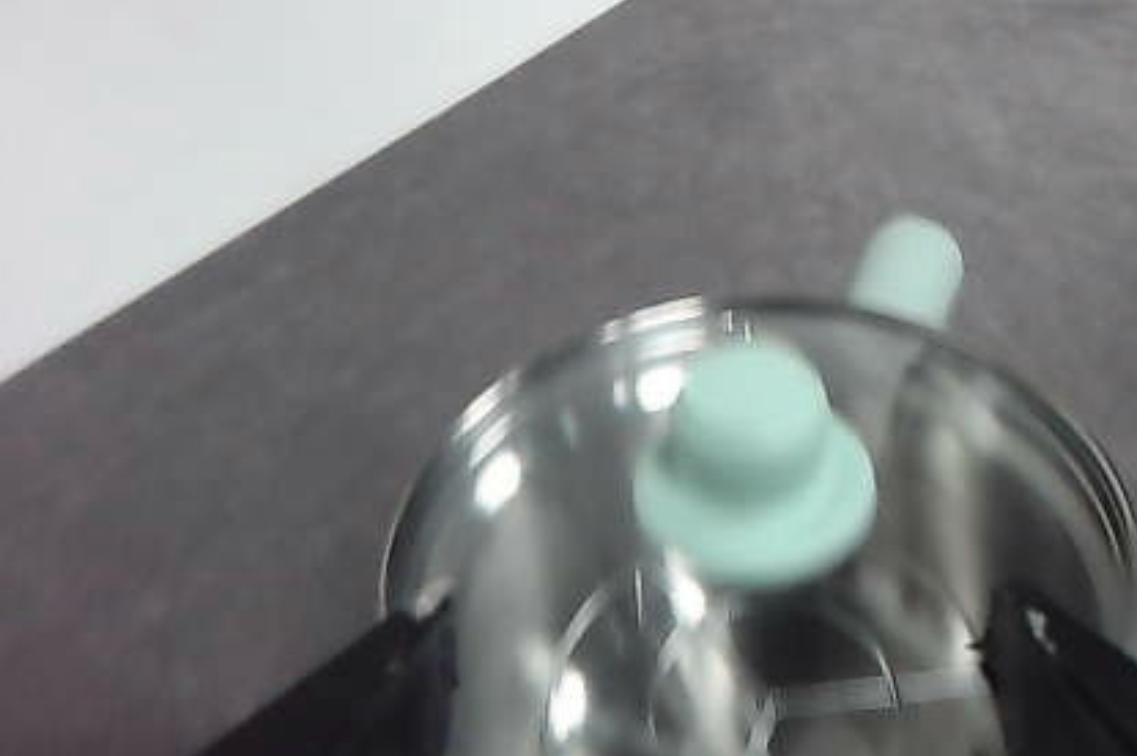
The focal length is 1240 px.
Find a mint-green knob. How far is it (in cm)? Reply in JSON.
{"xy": [752, 488], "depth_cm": 24.0}
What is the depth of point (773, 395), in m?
0.243
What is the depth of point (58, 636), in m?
0.439
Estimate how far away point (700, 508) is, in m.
0.246
